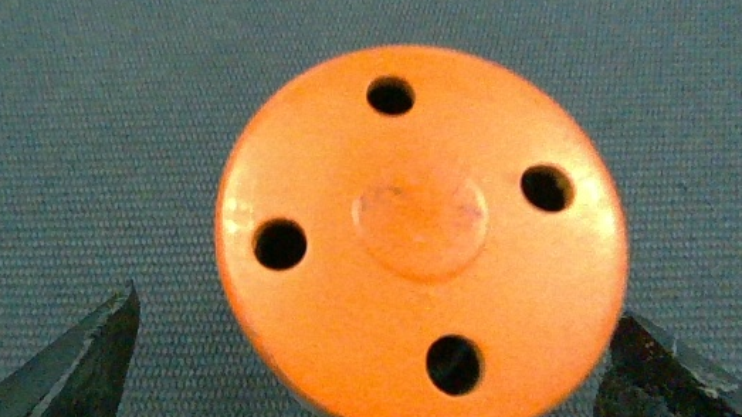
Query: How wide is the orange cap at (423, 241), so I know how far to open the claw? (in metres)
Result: 0.054 metres
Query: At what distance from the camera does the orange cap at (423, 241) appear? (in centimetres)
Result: 6.9 centimetres
